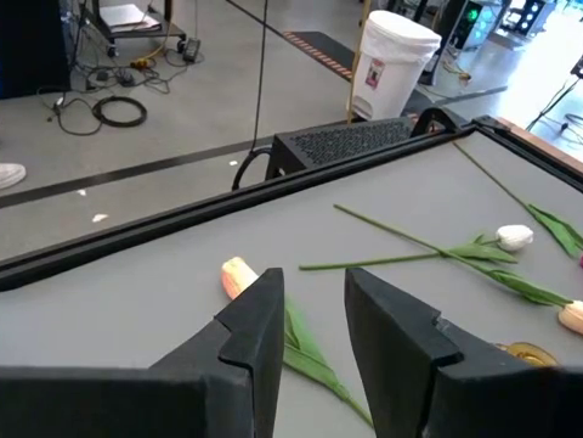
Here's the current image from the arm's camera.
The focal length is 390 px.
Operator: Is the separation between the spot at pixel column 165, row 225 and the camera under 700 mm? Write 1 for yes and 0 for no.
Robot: 1
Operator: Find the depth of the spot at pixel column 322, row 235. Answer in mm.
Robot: 475 mm
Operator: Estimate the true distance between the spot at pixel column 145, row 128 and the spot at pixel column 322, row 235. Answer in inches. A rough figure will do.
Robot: 71 in
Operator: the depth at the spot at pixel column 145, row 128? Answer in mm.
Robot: 2014 mm
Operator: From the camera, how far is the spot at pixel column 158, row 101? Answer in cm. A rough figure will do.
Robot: 223 cm
